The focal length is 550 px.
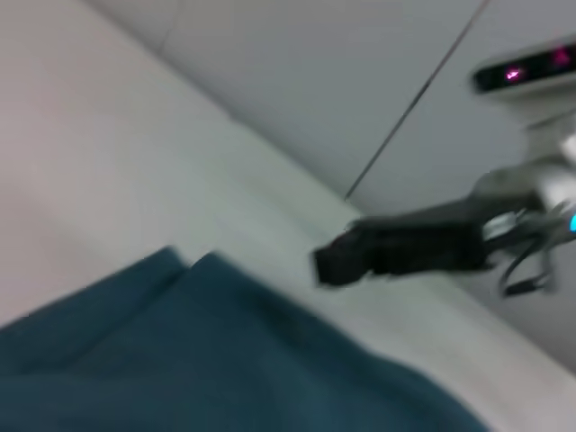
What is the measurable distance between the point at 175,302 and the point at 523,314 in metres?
0.556

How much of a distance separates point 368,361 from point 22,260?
0.753 feet

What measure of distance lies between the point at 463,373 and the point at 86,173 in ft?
1.208

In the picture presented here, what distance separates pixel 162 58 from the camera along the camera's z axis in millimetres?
896

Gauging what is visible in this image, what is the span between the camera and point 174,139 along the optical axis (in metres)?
0.598

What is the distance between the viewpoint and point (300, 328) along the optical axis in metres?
0.385

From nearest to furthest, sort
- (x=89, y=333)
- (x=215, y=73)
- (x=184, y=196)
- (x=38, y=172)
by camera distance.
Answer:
(x=89, y=333), (x=38, y=172), (x=184, y=196), (x=215, y=73)

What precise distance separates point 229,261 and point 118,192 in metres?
0.100

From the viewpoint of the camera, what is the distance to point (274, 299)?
401 mm

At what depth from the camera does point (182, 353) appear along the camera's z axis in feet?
0.978

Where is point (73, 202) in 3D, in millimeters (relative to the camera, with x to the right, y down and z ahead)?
(-141, -12, 374)

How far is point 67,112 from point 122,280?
0.239 metres

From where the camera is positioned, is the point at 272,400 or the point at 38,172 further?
the point at 38,172

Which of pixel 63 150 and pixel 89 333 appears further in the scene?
pixel 63 150

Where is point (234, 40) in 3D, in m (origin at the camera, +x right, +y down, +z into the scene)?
(-0.072, -0.275, 0.841)

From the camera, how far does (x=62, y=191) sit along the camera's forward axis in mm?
377

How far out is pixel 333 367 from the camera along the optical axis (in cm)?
36.3

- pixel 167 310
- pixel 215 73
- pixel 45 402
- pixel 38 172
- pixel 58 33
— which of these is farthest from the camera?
pixel 215 73

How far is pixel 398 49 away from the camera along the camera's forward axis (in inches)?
29.43

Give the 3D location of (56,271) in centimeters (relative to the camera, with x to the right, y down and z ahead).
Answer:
(-12.3, 2.8, 30.2)

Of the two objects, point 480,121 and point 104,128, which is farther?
point 480,121

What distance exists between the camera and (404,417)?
13.99 inches

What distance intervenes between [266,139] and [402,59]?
0.230m
